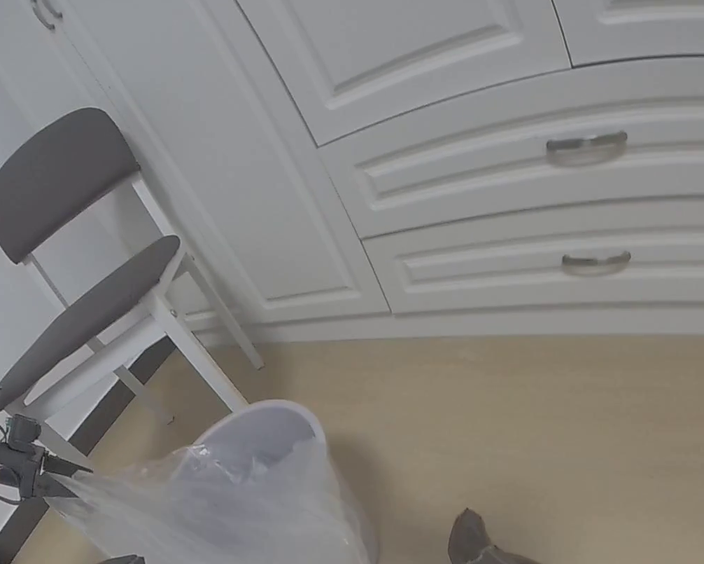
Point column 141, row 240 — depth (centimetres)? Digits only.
97.0

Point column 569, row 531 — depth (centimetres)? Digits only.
35.5

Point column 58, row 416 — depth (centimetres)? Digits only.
93.2

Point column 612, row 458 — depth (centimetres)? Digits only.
41.3

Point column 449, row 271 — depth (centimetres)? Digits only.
67.2

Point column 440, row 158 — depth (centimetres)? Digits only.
55.4

